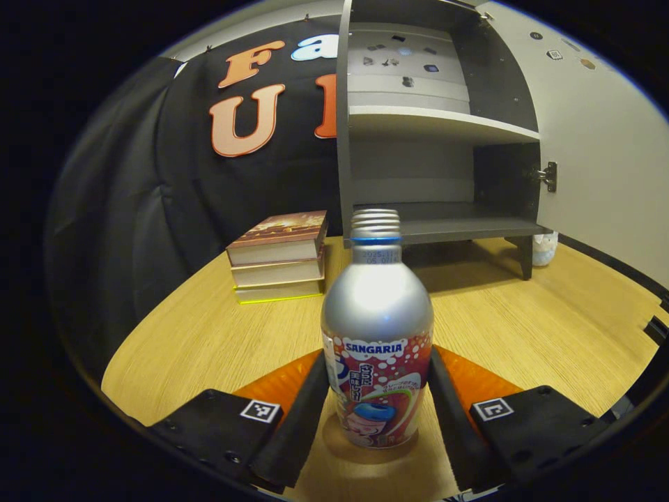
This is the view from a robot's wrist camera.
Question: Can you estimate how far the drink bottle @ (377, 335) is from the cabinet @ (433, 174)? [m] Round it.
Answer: 0.58 m.

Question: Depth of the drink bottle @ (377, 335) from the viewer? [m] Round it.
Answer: 0.09 m.

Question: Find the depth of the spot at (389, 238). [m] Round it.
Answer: 0.11 m.

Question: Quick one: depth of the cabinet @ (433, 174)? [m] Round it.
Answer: 0.54 m.

